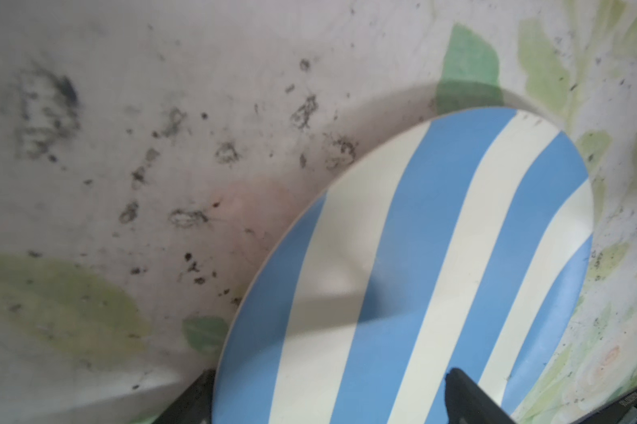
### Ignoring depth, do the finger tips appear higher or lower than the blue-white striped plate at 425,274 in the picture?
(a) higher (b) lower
b

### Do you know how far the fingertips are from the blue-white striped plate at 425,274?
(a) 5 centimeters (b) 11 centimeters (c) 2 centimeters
a

